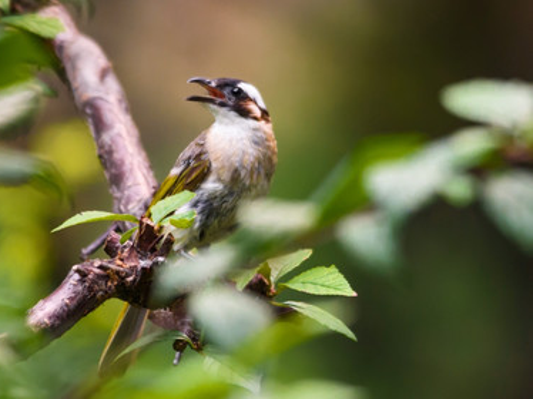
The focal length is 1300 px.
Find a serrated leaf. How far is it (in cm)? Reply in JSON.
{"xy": [93, 218], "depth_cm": 72.8}
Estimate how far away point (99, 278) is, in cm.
81.3
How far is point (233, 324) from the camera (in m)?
0.50
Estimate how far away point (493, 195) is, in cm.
49.6
